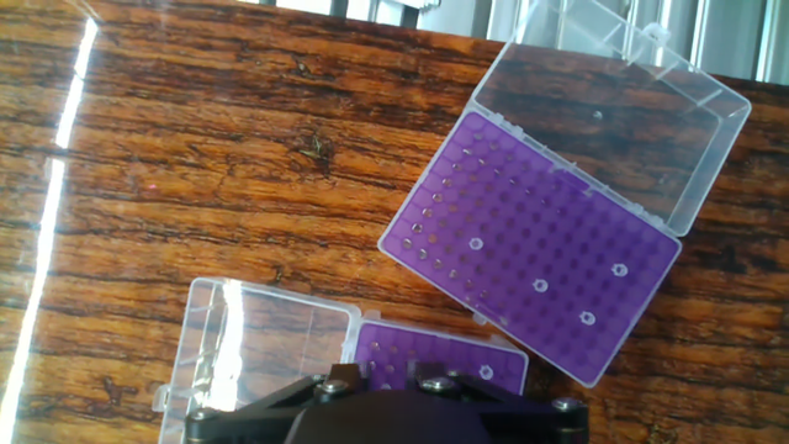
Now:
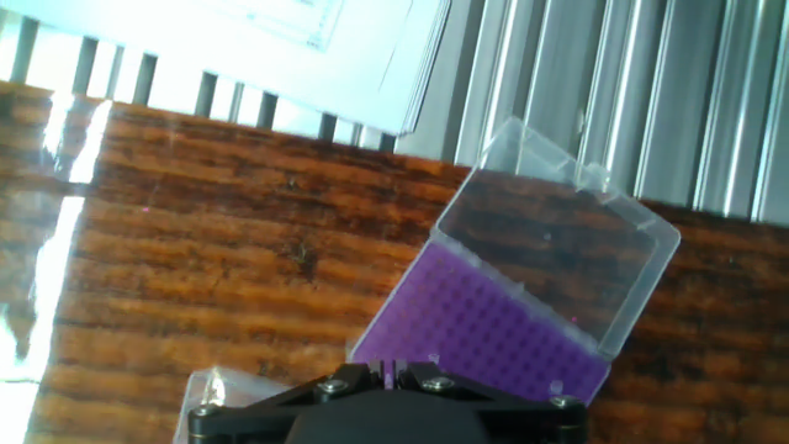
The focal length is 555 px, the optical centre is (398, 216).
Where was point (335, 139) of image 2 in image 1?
[350, 15]
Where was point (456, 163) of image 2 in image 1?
[489, 39]
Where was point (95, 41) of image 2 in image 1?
out of view
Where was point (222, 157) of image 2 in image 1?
[220, 39]
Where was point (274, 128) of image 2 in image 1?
[278, 5]
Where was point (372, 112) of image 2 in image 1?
out of view
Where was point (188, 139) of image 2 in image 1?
[181, 20]
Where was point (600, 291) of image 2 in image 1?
[657, 177]
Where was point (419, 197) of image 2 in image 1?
[448, 80]
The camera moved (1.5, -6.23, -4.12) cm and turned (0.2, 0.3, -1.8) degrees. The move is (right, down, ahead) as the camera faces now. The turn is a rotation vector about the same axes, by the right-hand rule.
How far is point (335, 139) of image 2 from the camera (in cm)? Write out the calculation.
Same point in image 1: (350, 15)
Lens distortion: small
Without the rotation = (350, 15) rotated by (-0.2, -0.3, 1.8) degrees = (353, 16)
Disparity in y = 16 − 139 = -123 px
Pixels from centre = 16 − 216 = -200 px
Depth = (focal length × move down − pixels from centre × move ahead) / disparity = (555 × (-6.23) − (-200) × (-4.12)) / (-123) = (-3457.65 − 824) / (-123) = -4281.65 / (-123) = 34.8 cm
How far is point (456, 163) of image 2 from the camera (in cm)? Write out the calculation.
Same point in image 1: (489, 39)
Lens distortion: small
Without the rotation = (489, 39) rotated by (-0.2, -0.3, 1.8) degrees = (491, 44)
Disparity in y = 44 − 163 = -119 px
Pixels from centre = 44 − 216 = -172 px
Depth = (focal length × move down − pixels from centre × move ahead) / disparity = (555 × (-6.23) − (-172) × (-4.12)) / (-119) = (-3457.65 − 708.64) / (-119) = -4166.29 / (-119) = 35.0 cm
